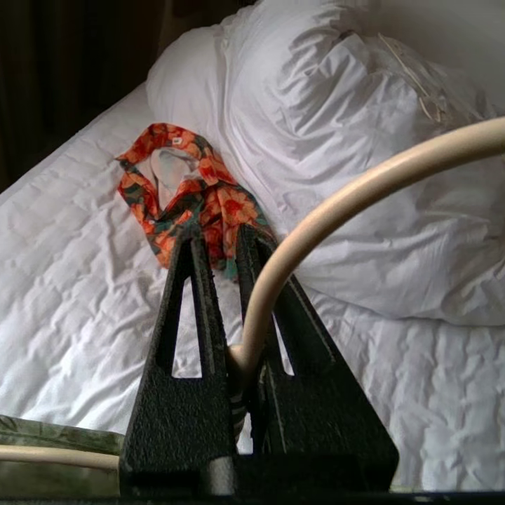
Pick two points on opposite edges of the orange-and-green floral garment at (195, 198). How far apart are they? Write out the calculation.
Actual span: about 22.5 cm
Edges: (146, 238), (228, 172)
Apparent span = sqrt((228 - 146)^2 + (238 - 172)^2) = 105 px
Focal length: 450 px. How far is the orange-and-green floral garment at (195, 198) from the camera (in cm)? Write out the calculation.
Depth = focal length * actual span / apparent span = 450 * 22.5 / 105 = 96.4 cm
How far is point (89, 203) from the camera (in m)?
0.993
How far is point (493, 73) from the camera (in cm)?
109.3
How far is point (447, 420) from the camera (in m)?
0.789
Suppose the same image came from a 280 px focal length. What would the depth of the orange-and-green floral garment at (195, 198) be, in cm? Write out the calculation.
Depth = focal length * actual span / apparent span = 280 * 22.5 / 105 = 60.0 cm
